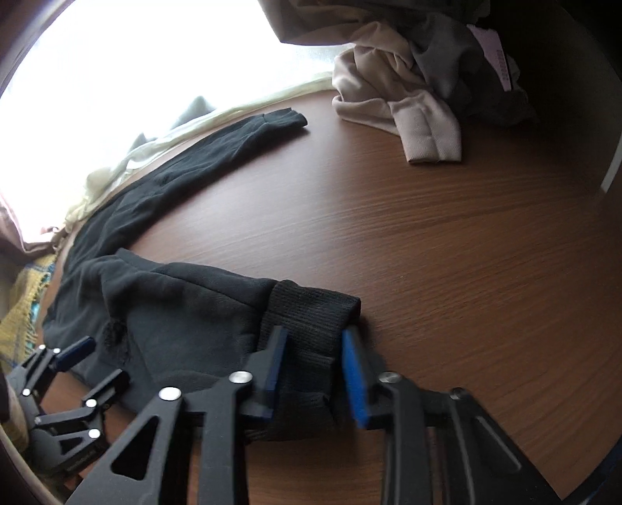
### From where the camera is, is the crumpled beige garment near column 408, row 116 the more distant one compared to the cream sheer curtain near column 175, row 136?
No.

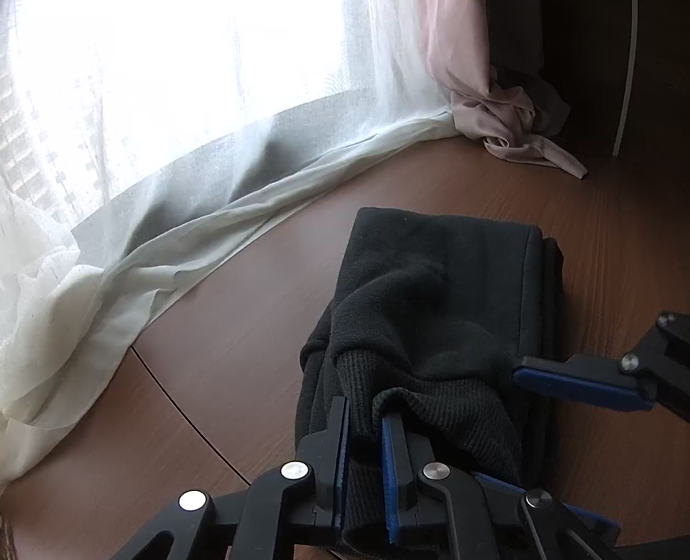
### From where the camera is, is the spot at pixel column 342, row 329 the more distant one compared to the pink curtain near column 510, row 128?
No.

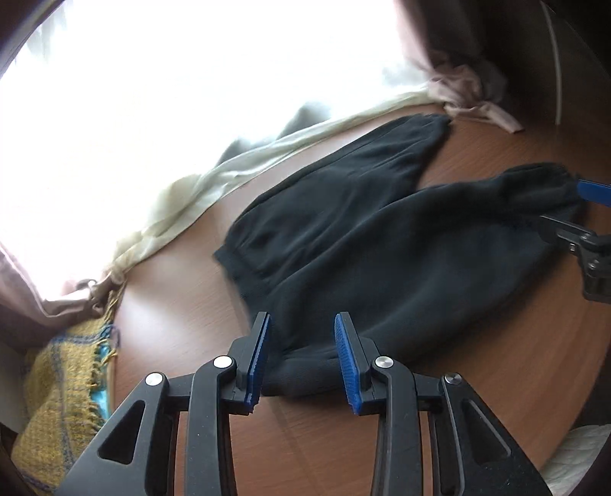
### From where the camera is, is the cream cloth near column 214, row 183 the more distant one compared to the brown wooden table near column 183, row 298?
Yes.

